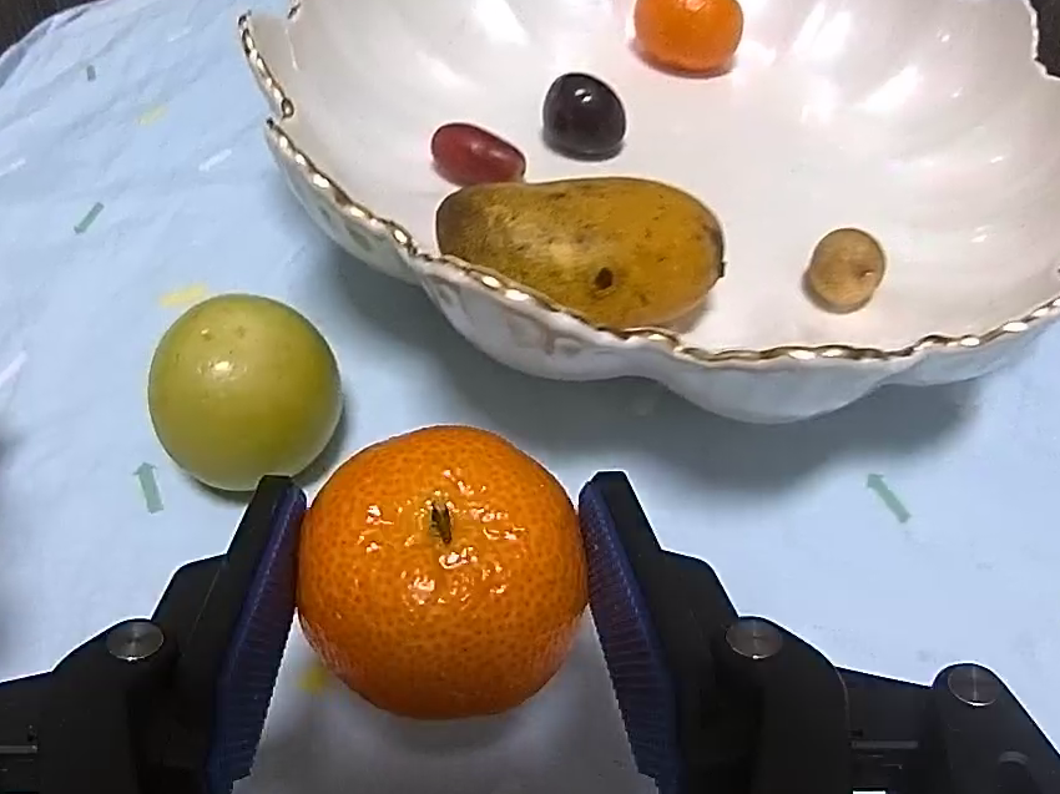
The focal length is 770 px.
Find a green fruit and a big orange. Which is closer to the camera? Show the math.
Green fruit: at (243, 390), depth ≈ 16.2 cm
Big orange: at (439, 575), depth ≈ 9.8 cm
Compare the depths: 9.8 < 16.2
Closer: big orange
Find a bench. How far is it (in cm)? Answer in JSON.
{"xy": [992, 556], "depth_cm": 15.0}
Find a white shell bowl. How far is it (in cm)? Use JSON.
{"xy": [992, 132], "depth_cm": 21.9}
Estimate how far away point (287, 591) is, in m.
0.103
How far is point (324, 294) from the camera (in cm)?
23.0
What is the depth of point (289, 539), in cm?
10.7
